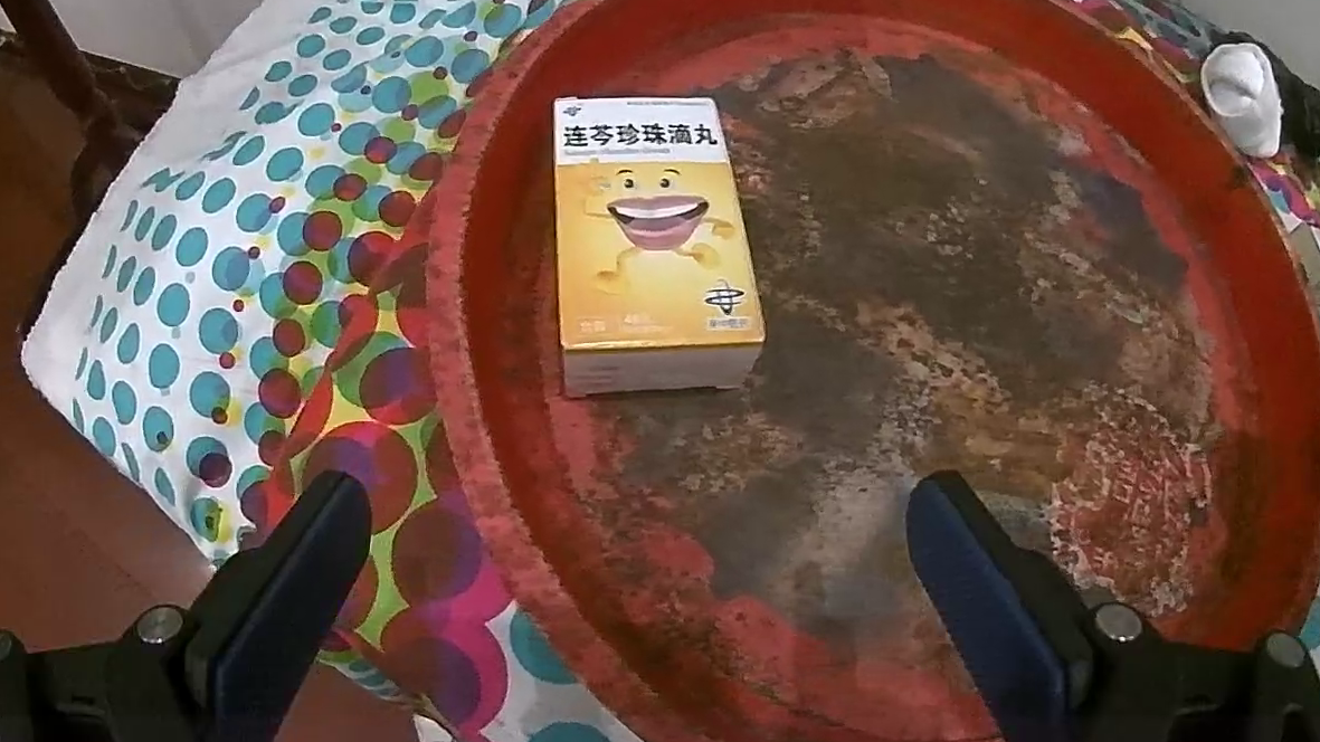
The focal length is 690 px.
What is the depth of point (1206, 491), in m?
0.17
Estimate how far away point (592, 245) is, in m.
0.18
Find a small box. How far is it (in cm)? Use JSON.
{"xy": [651, 240], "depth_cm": 18.1}
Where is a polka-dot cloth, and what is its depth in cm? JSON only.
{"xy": [228, 331], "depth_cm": 32.1}
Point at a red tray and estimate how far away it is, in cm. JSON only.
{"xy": [1023, 270], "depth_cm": 21.9}
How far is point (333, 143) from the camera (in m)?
0.36
